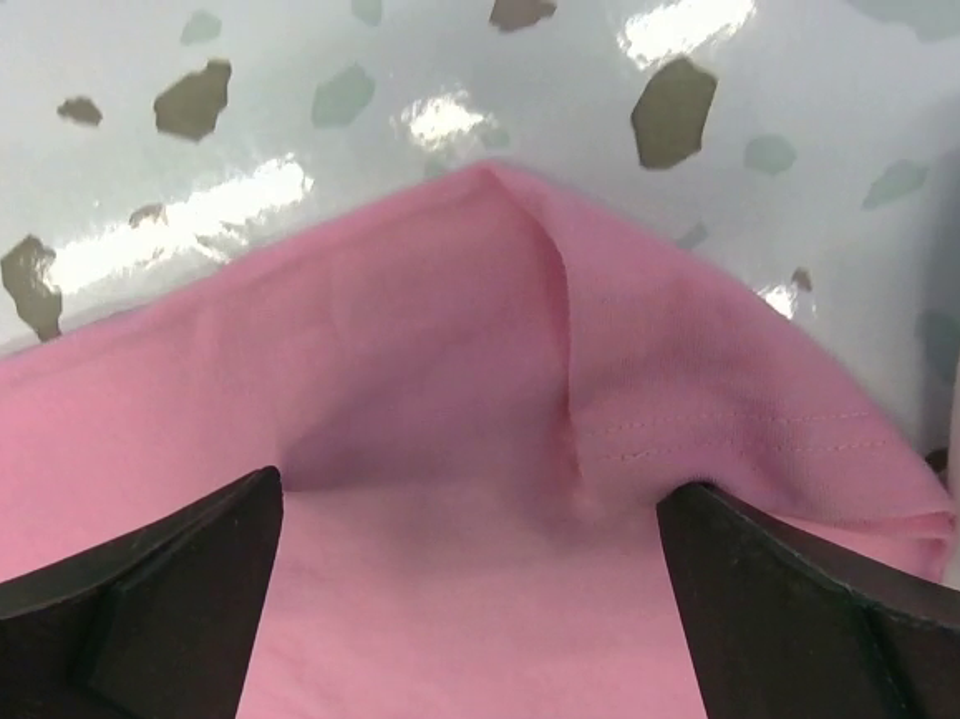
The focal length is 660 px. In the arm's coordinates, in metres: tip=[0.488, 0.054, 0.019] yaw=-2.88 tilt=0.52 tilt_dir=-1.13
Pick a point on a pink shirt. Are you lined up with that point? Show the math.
Pink shirt: at (478, 580)
Where the gripper would land: (468, 484)
Offset right in the image ≈ 0.002 m
Offset up in the image ≈ -0.027 m
Image right, in the arm's axes = (cos(yaw), sin(yaw)) = (cos(-2.88), sin(-2.88)) = (-0.966, -0.259)
Image up, in the arm's axes = (-sin(yaw), cos(yaw)) = (0.259, -0.966)
Move = offset right * image right + offset up * image up = 0.002 * (-0.966, -0.259) + (-0.027) * (0.259, -0.966) = (-0.009, 0.026) m
Target = tip + move = (0.488, 0.054) + (-0.009, 0.026) = (0.479, 0.080) m
Length of the move = sqrt((-0.009)^2 + 0.026^2) = 0.028 m
Lined up (within 0.02 m)? 0.028 >= 0.02, so no
